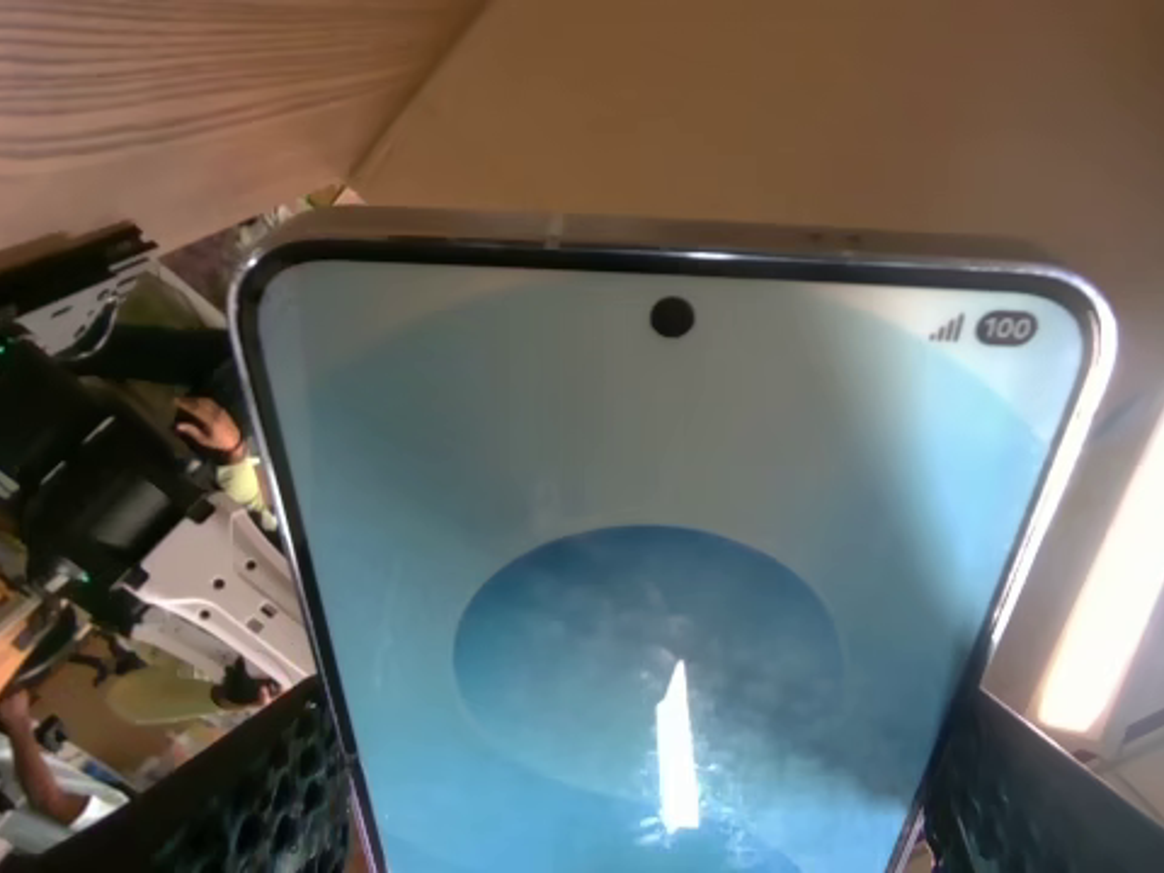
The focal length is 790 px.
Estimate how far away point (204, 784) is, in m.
0.068
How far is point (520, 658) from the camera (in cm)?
8.2
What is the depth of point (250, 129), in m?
0.551
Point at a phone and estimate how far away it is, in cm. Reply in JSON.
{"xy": [670, 464], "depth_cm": 7.0}
